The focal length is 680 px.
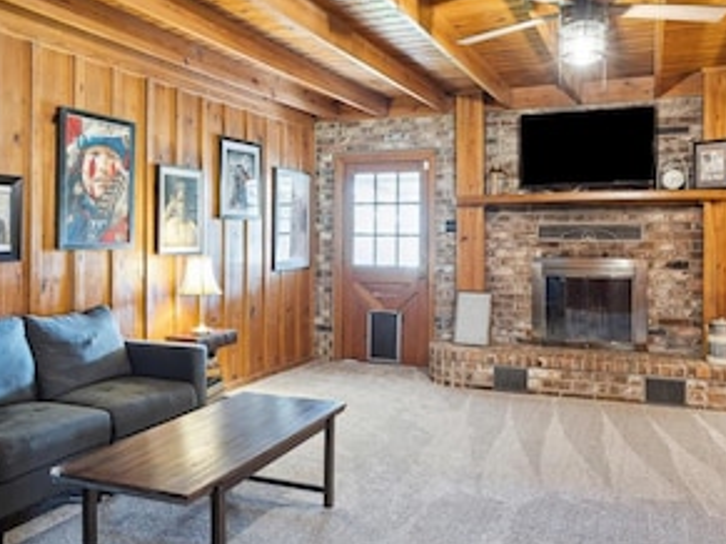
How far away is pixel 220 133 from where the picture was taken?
5.51 meters

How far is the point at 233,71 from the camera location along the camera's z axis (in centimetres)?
503

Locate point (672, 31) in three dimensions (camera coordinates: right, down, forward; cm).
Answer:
(203, -158, 429)

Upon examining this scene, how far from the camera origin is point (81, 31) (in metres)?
4.03

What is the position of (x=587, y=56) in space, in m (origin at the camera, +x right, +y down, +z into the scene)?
(1.12, -1.08, 3.28)

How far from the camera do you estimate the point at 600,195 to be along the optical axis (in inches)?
222

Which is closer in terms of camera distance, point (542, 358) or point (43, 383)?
point (43, 383)

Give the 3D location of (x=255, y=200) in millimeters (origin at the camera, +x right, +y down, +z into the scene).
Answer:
(-919, -637, 5951)

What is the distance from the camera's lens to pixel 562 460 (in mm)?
3907

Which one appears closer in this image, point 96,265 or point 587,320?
point 96,265

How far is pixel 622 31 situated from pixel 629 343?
2.62 metres

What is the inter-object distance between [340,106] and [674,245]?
3294 millimetres

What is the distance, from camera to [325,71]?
5308 millimetres

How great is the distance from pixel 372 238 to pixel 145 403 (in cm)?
361

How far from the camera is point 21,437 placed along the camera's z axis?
291 cm

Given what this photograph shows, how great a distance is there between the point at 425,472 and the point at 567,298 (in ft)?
9.30

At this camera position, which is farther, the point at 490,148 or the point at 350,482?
the point at 490,148

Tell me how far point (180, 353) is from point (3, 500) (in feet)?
4.31

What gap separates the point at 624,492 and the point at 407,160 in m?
3.94

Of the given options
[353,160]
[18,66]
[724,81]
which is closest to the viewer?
[18,66]

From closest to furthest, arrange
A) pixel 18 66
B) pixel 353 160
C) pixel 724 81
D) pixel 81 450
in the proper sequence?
pixel 81 450
pixel 18 66
pixel 724 81
pixel 353 160

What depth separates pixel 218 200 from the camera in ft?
18.1

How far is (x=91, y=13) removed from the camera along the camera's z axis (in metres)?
3.75
